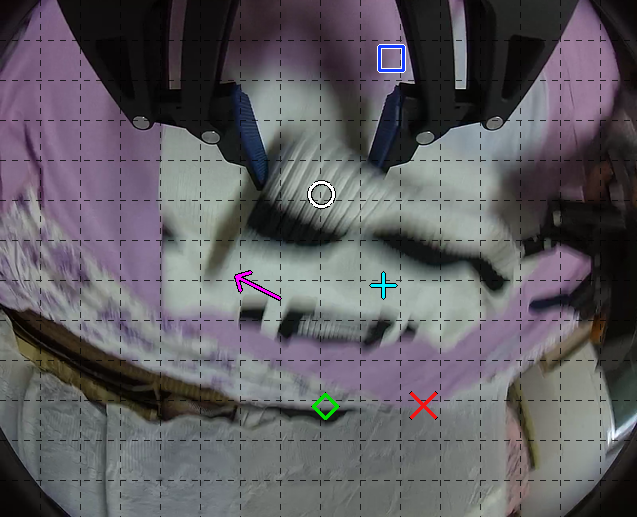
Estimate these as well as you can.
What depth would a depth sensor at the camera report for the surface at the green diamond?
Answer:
The surface at the green diamond sits about 0.491 m away.
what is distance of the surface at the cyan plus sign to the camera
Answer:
That's 0.219 m.
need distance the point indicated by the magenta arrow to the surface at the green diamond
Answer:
It comes to 0.478 m.
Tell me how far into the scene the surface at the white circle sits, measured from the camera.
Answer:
0.120 m or so.
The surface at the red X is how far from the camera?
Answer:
Depth: 0.605 m.
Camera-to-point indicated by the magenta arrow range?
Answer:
Roughly 0.183 m from the viewpoint.
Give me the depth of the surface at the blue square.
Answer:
Approximately 0.100 m.
